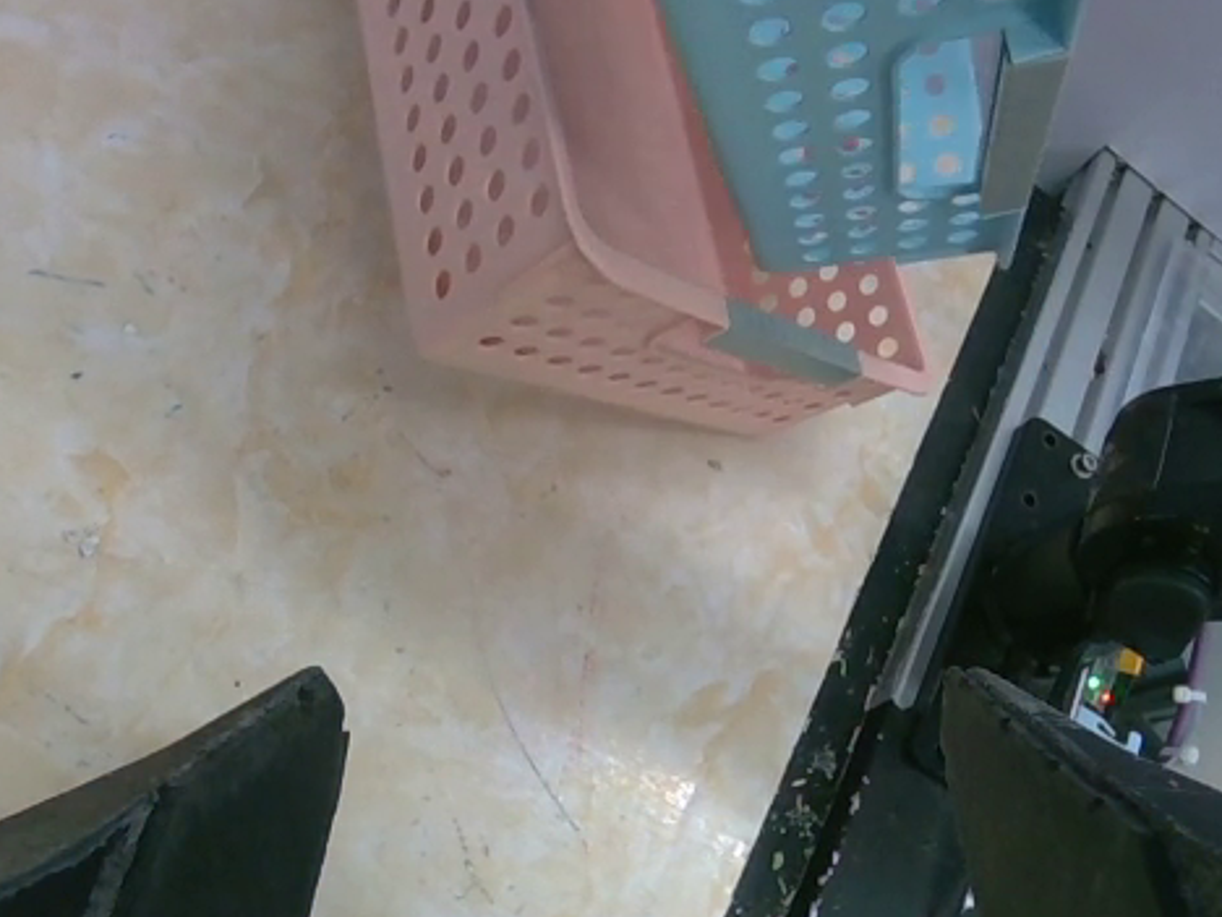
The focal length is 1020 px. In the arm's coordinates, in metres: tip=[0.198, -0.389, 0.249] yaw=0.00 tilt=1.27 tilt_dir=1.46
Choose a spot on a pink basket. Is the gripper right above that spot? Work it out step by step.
Pink basket: at (575, 257)
Spot straight below the gripper: (432, 856)
Error right in the picture ~ 0.004 m
Error up in the picture ~ 0.131 m
Picture right, in the arm's axes = (cos(yaw), sin(yaw)) = (cos(0.00), sin(0.00)) = (1.000, 0.000)
Picture up, in the arm's axes = (-sin(yaw), cos(yaw)) = (0.000, 1.000)
Move = error right * picture right + error up * picture up = 0.004 * (1.000, 0.000) + 0.131 * (0.000, 1.000) = (0.004, 0.131) m
Target = tip + move = (0.198, -0.389) + (0.004, 0.131) = (0.202, -0.258) m
Length of the move = sqrt(0.004**2 + 0.131**2) = 0.131 m
Lined up (within 0.02 m)? 0.131 >= 0.02, so no
